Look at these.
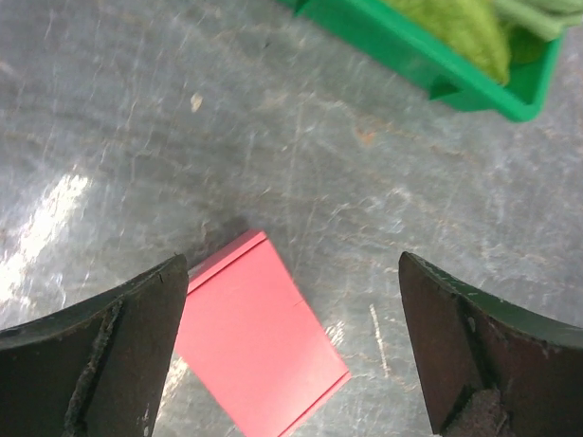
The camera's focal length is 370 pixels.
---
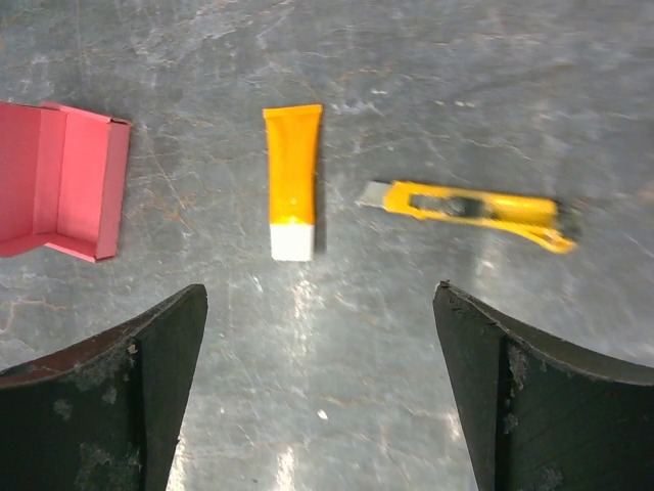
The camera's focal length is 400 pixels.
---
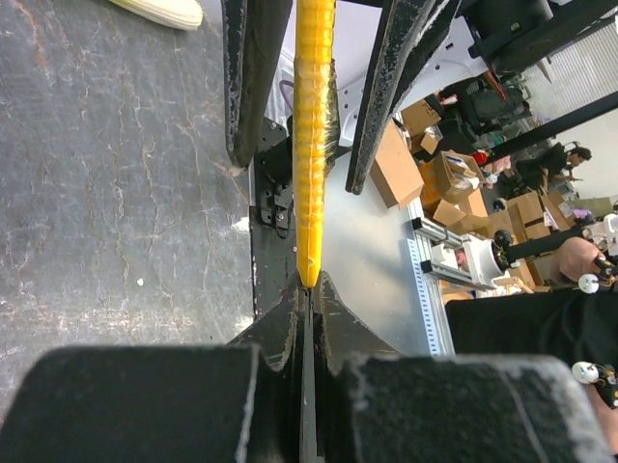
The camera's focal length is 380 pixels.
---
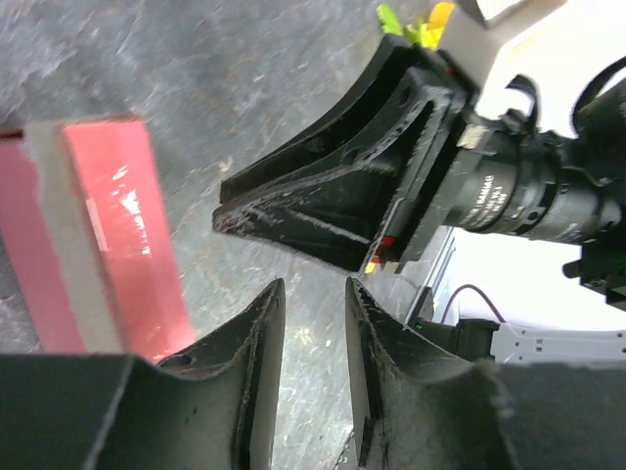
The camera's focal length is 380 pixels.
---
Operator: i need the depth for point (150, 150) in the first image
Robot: 22.3cm
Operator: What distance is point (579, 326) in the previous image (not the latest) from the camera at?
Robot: 92.5cm
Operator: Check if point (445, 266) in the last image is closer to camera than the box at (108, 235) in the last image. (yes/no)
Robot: no
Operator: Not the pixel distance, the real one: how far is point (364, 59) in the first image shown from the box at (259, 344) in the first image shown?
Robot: 21.6cm
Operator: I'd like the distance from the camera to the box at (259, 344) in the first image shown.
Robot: 23.6cm
